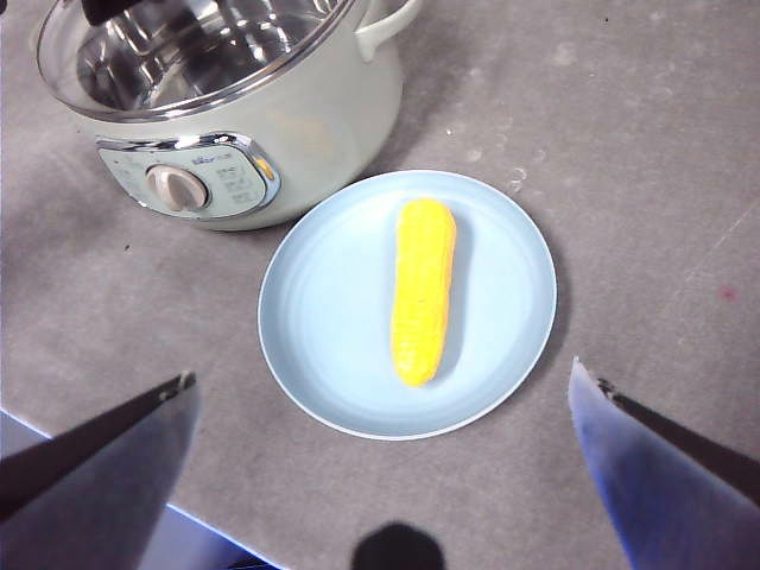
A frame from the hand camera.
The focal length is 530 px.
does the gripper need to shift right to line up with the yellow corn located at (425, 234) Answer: yes
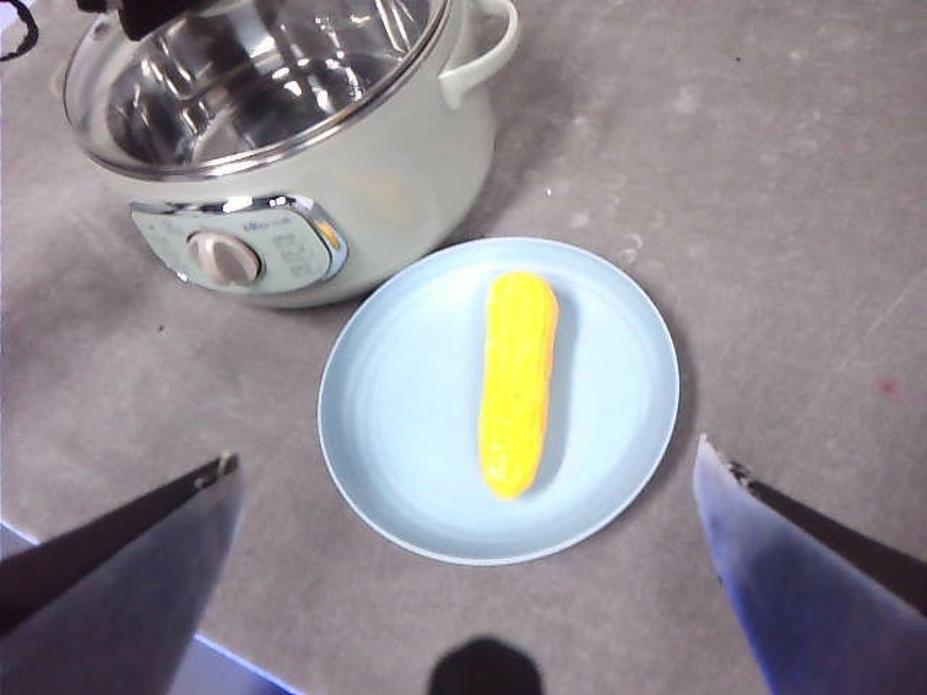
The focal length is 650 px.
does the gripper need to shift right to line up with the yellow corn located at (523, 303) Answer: yes
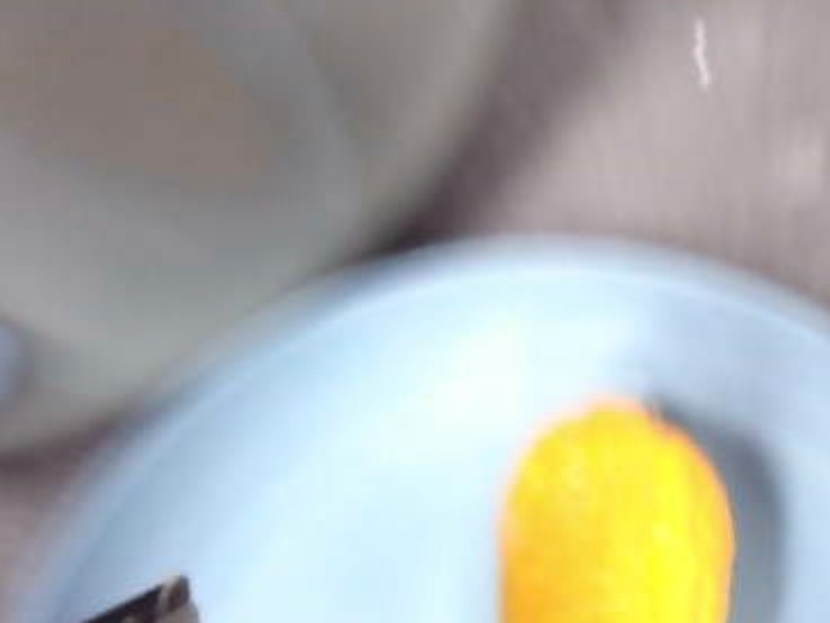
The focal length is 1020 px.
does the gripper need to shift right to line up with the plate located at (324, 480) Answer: no
